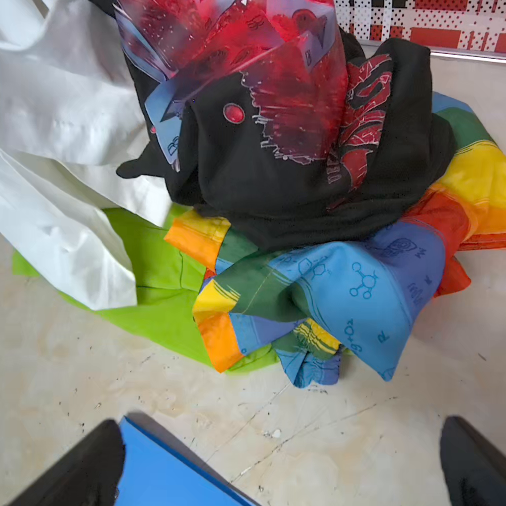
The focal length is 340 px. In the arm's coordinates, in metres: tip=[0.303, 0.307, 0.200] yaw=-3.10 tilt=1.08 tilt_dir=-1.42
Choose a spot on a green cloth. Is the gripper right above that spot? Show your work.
Green cloth: at (170, 274)
Going straight down, the gripper lands at: (334, 475)
Offset right in the image ≈ -0.150 m
Offset up in the image ≈ 0.165 m
Image right, in the arm's axes = (cos(yaw), sin(yaw)) = (cos(-3.10), sin(-3.10)) = (-0.999, -0.042)
Image up, in the arm's axes = (-sin(yaw), cos(yaw)) = (0.042, -0.999)
Move = offset right · image right + offset up · image up = -0.150 · (-0.999, -0.042) + 0.165 · (0.042, -0.999) = (0.157, -0.159) m
Target = tip + move = (0.303, 0.307) + (0.157, -0.159) = (0.460, 0.148) m
Length of the move = √(0.157² + (-0.159)²) = 0.223 m
Lined up (within 0.02 m)? 0.223 ≥ 0.02, so no
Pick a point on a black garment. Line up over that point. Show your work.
Black garment: at (291, 205)
Going straight down, the gripper lands at: (334, 475)
Offset right in the image ≈ -0.002 m
Offset up in the image ≈ 0.116 m
Image right, in the arm's axes = (cos(yaw), sin(yaw)) = (cos(-3.10), sin(-3.10)) = (-0.999, -0.042)
Image up, in the arm's axes = (-sin(yaw), cos(yaw)) = (0.042, -0.999)
Move = offset right · image right + offset up · image up = -0.002 · (-0.999, -0.042) + 0.116 · (0.042, -0.999) = (0.007, -0.116) m
Target = tip + move = (0.303, 0.307) + (0.007, -0.116) = (0.310, 0.191) m
Length of the move = √(0.007² + (-0.116)²) = 0.116 m
Already lined up (within 0.02 m)? 0.116 ≥ 0.02, so no
